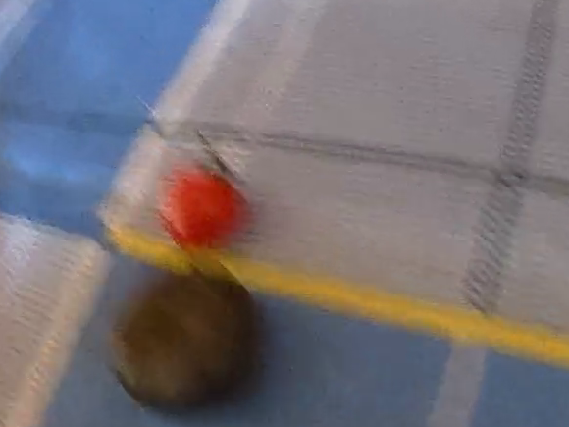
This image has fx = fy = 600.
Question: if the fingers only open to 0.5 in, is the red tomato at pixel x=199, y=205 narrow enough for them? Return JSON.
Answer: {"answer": false}

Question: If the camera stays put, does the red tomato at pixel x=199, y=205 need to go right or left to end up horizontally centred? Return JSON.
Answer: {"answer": "right"}

